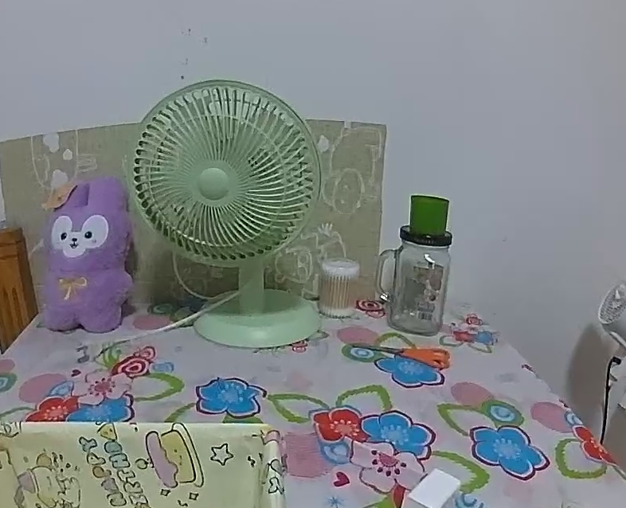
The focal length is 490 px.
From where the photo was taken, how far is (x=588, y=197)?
2.650 feet

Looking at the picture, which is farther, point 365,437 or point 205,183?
point 205,183

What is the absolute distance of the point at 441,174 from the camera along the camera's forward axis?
76.5cm

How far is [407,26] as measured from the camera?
2.293 feet

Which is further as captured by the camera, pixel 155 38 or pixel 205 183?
pixel 155 38

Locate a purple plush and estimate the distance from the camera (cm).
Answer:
(89, 259), 61.8 cm

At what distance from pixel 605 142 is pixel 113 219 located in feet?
2.772

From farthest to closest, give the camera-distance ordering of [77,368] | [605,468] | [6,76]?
[6,76] > [77,368] > [605,468]

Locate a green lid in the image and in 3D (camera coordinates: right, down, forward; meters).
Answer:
(430, 217), at (0.154, -0.052, 0.637)

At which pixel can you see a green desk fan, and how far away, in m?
(228,207), 0.515 m

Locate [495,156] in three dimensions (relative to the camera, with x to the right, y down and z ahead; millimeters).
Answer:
(301, -175, 769)

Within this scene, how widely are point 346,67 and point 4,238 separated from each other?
1.867 ft

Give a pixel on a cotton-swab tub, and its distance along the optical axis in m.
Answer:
[340,287], 0.705 m

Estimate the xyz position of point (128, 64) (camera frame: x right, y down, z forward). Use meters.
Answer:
(-0.255, -0.295, 0.656)

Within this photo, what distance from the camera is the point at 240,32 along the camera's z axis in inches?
26.36

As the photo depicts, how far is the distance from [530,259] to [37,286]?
840 mm

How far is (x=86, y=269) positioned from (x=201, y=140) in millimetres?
262

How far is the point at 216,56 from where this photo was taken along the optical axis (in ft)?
2.213

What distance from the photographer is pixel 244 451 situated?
276mm

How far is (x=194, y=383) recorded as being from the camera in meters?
0.508

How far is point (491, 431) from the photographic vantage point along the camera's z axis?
446 mm
